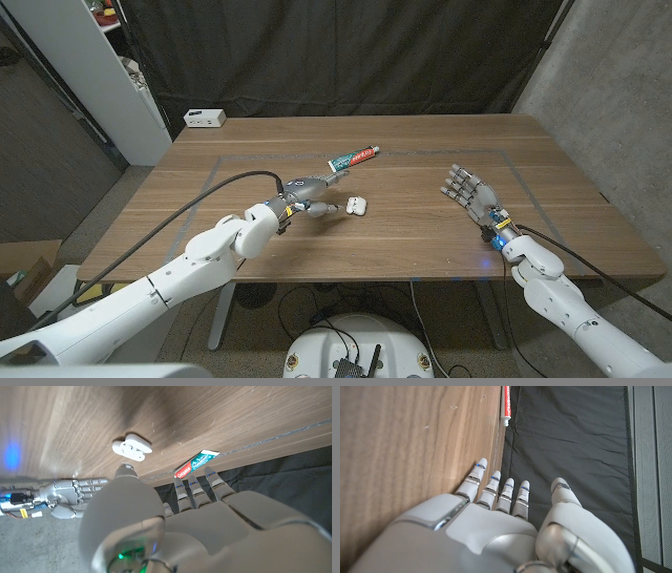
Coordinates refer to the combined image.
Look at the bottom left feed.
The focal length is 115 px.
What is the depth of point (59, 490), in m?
0.378
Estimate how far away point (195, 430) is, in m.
0.204
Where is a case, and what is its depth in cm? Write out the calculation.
Pixel: (132, 447)
Edge pixels: (115, 440), (150, 453)
Apparent size = sqrt((150 - 115)**2 + (453 - 440)**2) = 37 px
Actual size ~ 6.7 cm
Distance from the camera = focal length * actual size / apparent size = 115 * 6.7 / 37 = 20.8 cm
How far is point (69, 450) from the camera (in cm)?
21.4
